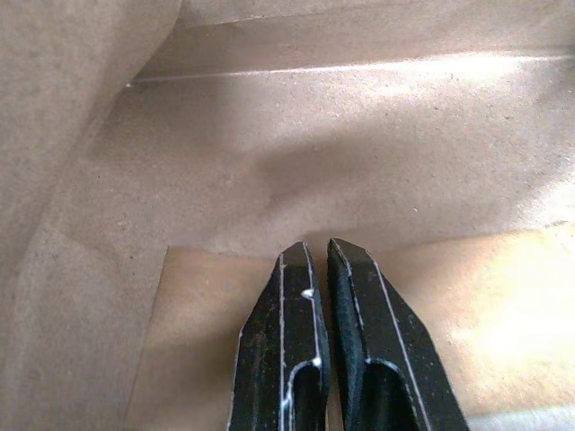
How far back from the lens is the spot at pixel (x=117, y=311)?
About 93 millimetres.
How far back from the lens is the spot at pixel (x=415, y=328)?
About 66 millimetres.
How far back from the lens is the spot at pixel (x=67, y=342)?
About 89 millimetres.
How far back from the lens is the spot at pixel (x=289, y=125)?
About 119 millimetres.
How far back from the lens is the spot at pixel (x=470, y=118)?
About 122 millimetres.
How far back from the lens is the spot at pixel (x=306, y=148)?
About 116 millimetres.
